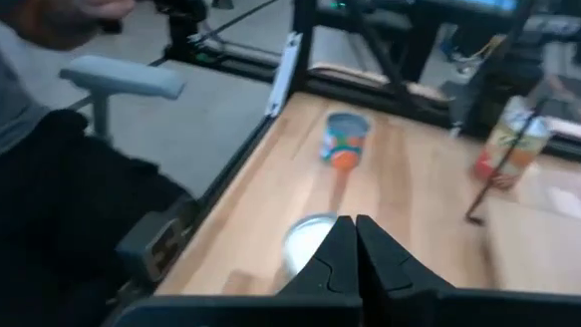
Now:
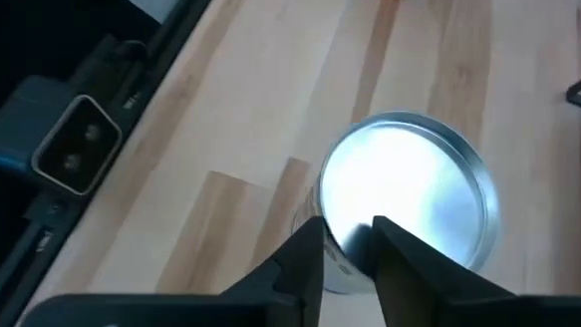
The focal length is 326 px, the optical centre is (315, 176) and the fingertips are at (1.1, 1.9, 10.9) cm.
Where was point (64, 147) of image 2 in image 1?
[159, 246]
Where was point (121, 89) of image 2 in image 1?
[182, 223]
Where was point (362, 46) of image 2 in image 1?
[328, 194]
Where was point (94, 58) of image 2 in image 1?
[178, 202]
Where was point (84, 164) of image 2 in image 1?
[162, 260]
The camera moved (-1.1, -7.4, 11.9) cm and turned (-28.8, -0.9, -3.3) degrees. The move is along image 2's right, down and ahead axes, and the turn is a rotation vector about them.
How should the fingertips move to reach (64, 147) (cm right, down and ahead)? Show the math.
Same point in image 1: (159, 246)
Lens distortion: small
Corrected for the turn = (159, 246) rotated by (28.8, 0.9, 3.3) degrees = (162, 69)
Shift in x = 162 - 64 = 98 px
Pixels from centre = 162 - 315 = -153 px
Depth = (focal length * move right - pixels from centre * move ahead) / shift = (326 * (-1.1) - (-153) * 11.9) / 98 = (-358.6 - (-1820.7)) / 98 = 1462.1 / 98 = 14.9 cm
Right of the camera ~ -11.7 cm
Down from the camera ~ -1.4 cm
Offset = (right, down, depth) - fingertips = (-11.7, -1.4, 14.9) - (1.1, 1.9, 10.9) = (-12.8, -3.3, 4.0) cm
Between the fingers? no
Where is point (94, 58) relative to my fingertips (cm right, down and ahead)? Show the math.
Same point in image 1: (178, 202)
Lens distortion: small
Corrected for the turn = (178, 202) rotated by (28.8, 0.9, 3.3) degrees = (174, 21)
Shift in x = 174 - 94 = 80 px
Pixels from centre = 174 - 315 = -141 px
Depth = (focal length * move right - pixels from centre * move ahead) / shift = (326 * (-1.1) - (-141) * 11.9) / 80 = (-358.6 - (-1677.9)) / 80 = 1319.3 / 80 = 16.5 cm
Right of the camera ~ -11.4 cm
Down from the camera ~ -6.1 cm
Offset = (right, down, depth) - fingertips = (-11.4, -6.1, 16.5) - (1.1, 1.9, 10.9) = (-12.5, -8.0, 5.6) cm
Between the fingers? no
